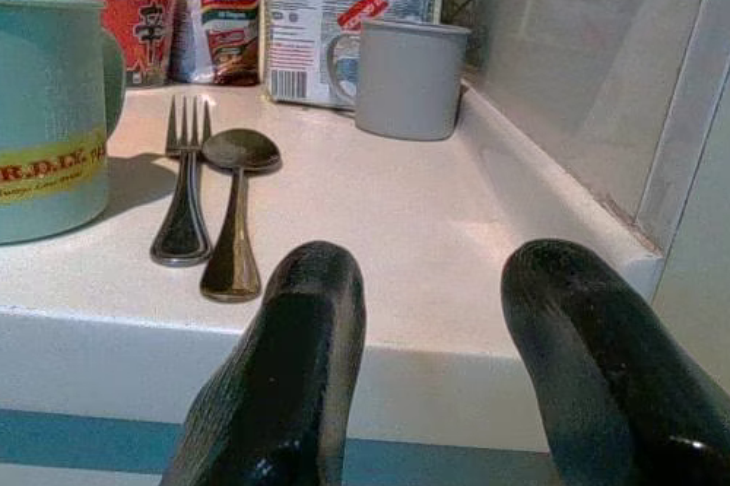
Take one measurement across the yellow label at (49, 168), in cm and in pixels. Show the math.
Real size ≈ 1.7 cm
Endpoints: (44, 144), (55, 191)
Apparent size = √((55 − 44)² + (191 − 144)²) = 48 px
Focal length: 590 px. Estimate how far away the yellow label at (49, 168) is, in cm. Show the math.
Distance from the camera = focal length × real size ÷ apparent size = 590 × 1.7 ÷ 48 = 20.9 cm
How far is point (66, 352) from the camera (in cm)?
17.1
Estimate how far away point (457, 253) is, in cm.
24.1
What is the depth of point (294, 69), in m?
0.501
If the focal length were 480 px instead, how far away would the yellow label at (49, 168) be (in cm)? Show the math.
Distance from the camera = focal length × real size ÷ apparent size = 480 × 1.7 ÷ 48 = 17.0 cm
